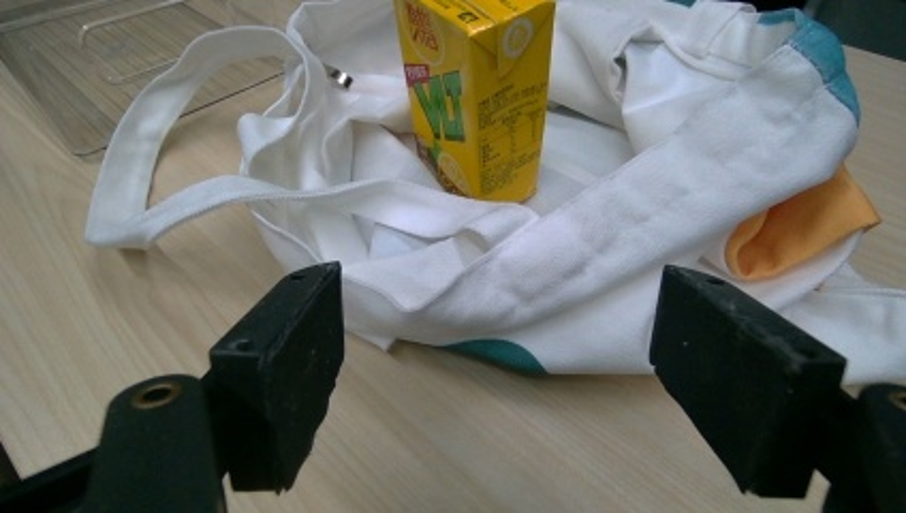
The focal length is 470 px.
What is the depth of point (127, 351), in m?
0.20
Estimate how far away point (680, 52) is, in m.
0.26
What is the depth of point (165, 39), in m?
0.39
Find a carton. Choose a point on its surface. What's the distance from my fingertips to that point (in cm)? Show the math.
Where the fingertips would meet: at (489, 283), depth ≈ 11.2 cm
Carton: at (473, 41), depth ≈ 16.9 cm
Forward = object depth − fingertip depth = 16.9 − 11.2 = 5.7 cm
Right of the fingertips ≈ -0.1 cm
Down from the fingertips ≈ -8.5 cm
Distance = √(forward² + right² + down²) = √(5.7² + (-0.1)² + (-8.5)²) = 10.2 cm
